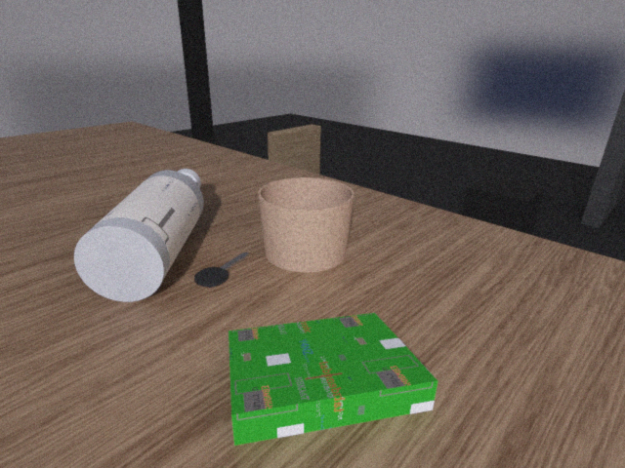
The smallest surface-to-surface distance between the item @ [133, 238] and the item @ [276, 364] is 6.3 cm.
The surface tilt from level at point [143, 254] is 90°.
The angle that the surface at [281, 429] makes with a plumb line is 0°.
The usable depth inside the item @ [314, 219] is 5.2 cm.
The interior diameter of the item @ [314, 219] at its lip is 7.7 cm.
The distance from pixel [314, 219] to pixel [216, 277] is 9.0 cm.
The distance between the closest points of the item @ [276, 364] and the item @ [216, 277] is 5.6 cm.
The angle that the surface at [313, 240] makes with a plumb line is 4°.
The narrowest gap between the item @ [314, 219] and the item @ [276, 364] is 6.2 cm.
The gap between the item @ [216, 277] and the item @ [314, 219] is 1.4 cm.
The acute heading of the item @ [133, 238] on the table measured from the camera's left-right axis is 89°.
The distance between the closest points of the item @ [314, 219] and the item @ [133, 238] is 6.1 cm.
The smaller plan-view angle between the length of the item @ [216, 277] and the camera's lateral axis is 60°.
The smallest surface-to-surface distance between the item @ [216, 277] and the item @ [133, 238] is 1.9 cm.
